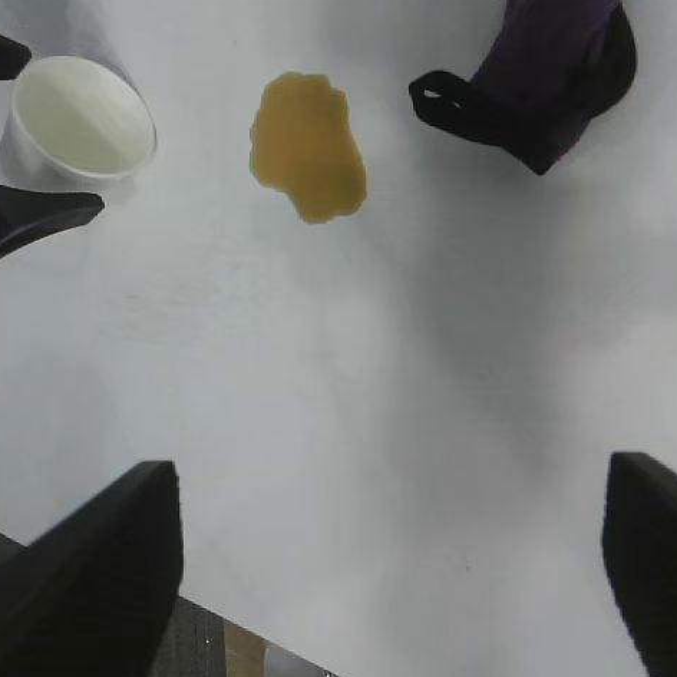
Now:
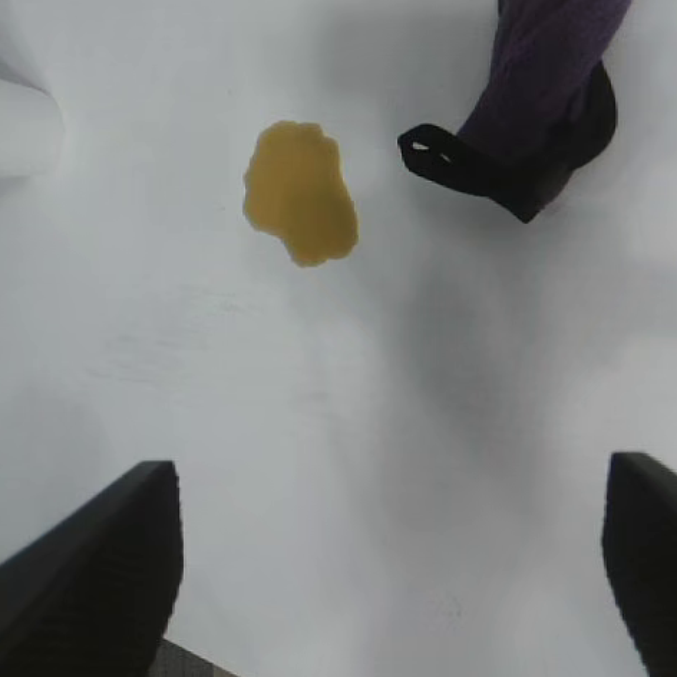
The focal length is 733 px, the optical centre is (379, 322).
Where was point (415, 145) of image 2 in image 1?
[426, 93]
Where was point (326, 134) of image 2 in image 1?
[333, 85]
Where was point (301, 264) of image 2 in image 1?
[309, 221]
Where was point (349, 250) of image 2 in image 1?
[357, 207]
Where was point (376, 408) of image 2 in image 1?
[384, 368]
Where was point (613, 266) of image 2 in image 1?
[629, 221]
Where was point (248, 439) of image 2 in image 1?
[255, 400]
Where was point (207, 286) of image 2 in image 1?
[213, 245]
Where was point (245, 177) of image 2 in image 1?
[252, 130]
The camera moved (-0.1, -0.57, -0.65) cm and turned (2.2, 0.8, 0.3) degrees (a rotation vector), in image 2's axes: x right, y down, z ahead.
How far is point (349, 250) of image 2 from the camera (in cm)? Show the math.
Same point in image 1: (357, 207)
Lens distortion: small
Without the rotation = (357, 207) rotated by (-2.2, -0.8, -0.3) degrees = (346, 236)
Shift in y = 236 - 250 = -14 px
Pixels from centre = 236 - 322 = -86 px
Depth = (focal length * move down - pixels from centre * move ahead) / shift = (733 * (-0.57) - (-86) * (-0.65)) / (-14) = (-417.81 - 55.9) / (-14) = -473.71 / (-14) = 33.8 cm
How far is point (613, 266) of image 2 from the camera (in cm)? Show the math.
Same point in image 1: (629, 221)
Lens distortion: small
Without the rotation = (629, 221) rotated by (-2.2, -0.8, -0.3) degrees = (616, 249)
Shift in y = 249 - 266 = -17 px
Pixels from centre = 249 - 322 = -73 px
Depth = (focal length * move down - pixels from centre * move ahead) / shift = (733 * (-0.57) - (-73) * (-0.65)) / (-17) = (-417.81 - 47.45) / (-17) = -465.26 / (-17) = 27.4 cm
